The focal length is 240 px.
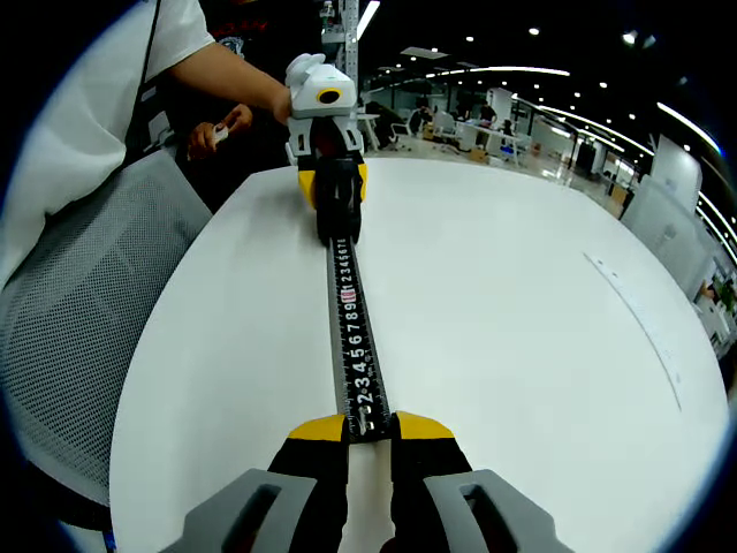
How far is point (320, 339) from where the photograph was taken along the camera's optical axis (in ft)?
0.564

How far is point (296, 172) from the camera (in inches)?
20.25

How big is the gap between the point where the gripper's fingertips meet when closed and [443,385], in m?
0.046

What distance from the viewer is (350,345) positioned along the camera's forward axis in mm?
153

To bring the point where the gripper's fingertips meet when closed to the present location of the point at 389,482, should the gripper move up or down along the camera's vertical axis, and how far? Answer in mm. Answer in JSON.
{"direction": "down", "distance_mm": 37}

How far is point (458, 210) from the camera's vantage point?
34.7 cm

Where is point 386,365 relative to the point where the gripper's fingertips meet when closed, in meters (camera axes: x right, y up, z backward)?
(0.005, 0.013, -0.031)

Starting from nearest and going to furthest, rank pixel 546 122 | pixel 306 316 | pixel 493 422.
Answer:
pixel 493 422 → pixel 306 316 → pixel 546 122

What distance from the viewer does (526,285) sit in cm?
21.7

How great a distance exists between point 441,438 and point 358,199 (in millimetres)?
226

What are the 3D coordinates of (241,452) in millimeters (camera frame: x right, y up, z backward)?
(-75, -92, -103)

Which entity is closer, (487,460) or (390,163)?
(487,460)

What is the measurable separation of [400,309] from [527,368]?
11.2 cm

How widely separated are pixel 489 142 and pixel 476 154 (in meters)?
0.530

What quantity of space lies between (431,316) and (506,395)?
85mm

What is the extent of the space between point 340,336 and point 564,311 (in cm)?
21.7

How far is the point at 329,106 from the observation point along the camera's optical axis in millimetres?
234

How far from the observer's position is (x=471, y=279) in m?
0.224

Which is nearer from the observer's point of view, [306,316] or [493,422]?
[493,422]

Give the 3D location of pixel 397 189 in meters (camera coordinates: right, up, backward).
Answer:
(0.045, 0.180, -0.404)

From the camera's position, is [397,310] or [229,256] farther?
[229,256]

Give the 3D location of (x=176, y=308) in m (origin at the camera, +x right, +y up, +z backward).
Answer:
(-0.195, -0.017, -0.186)

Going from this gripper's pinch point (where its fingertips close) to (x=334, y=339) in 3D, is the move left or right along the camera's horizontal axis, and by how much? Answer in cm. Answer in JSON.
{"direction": "left", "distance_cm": 3.1}

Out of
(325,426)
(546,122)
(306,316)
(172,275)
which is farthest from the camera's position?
(546,122)

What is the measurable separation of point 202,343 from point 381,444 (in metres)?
0.155

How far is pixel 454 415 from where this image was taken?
5.02 inches

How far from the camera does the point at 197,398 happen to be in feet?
0.408
